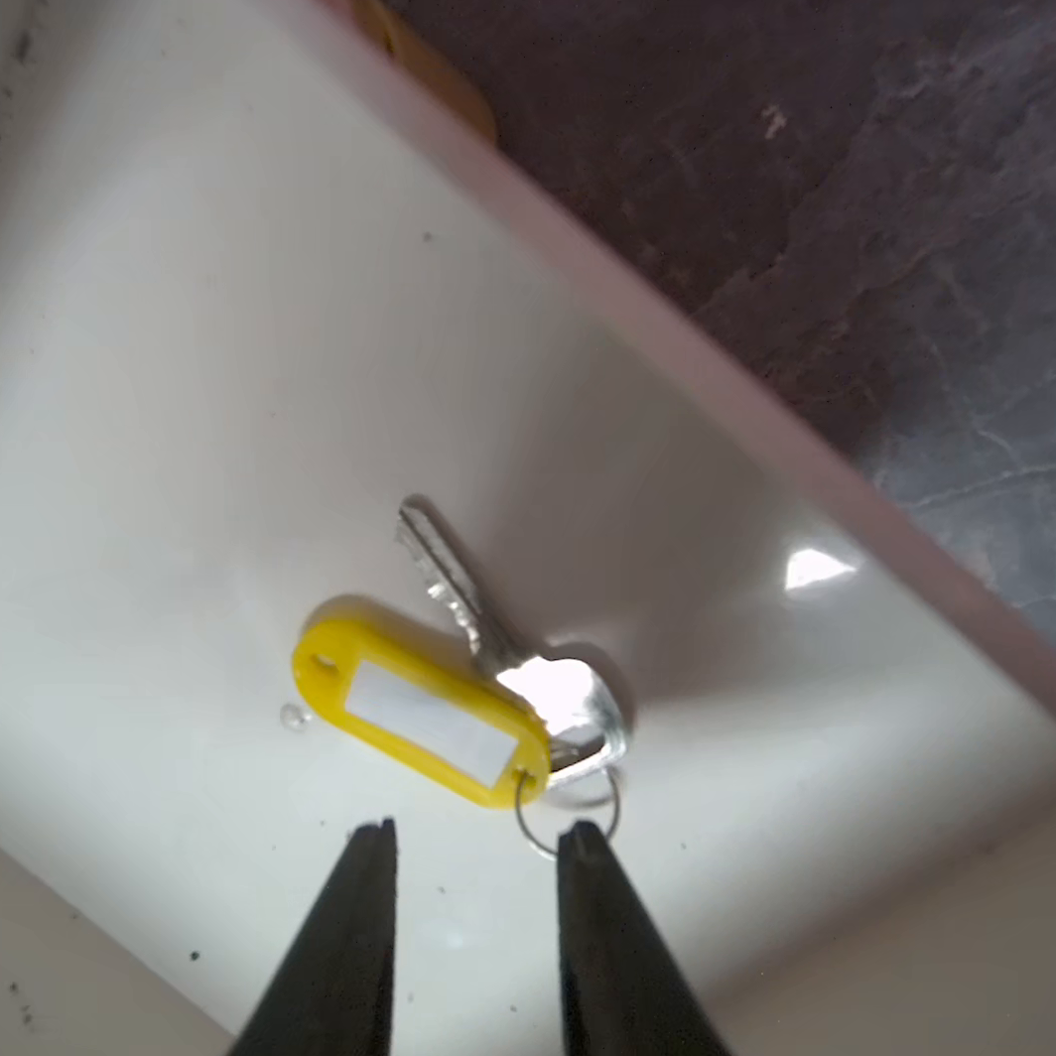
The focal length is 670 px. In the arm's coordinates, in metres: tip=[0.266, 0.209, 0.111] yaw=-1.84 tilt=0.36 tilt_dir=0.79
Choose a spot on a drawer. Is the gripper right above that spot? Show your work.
Drawer: pixel (102, 333)
Spot straight below the gripper: (514, 754)
Offset right in the picture ≈ -0.070 m
Offset up in the picture ≈ 0.066 m
Picture right, in the arm's axes = (cos(yaw), sin(yaw)) = (cos(-1.84), sin(-1.84)) = (-0.266, -0.964)
Picture up, in the arm's axes = (-sin(yaw), cos(yaw)) = (0.964, -0.266)
Move = offset right · picture right + offset up · picture up = -0.070 · (-0.266, -0.964) + 0.066 · (0.964, -0.266) = (0.082, 0.050) m
Target = tip + move = (0.266, 0.209) + (0.082, 0.050) = (0.348, 0.259) m
Length of the move = √(0.082² + 0.050²) = 0.096 m
Lined up (within 0.02 m)? 0.096 ≥ 0.02, so no
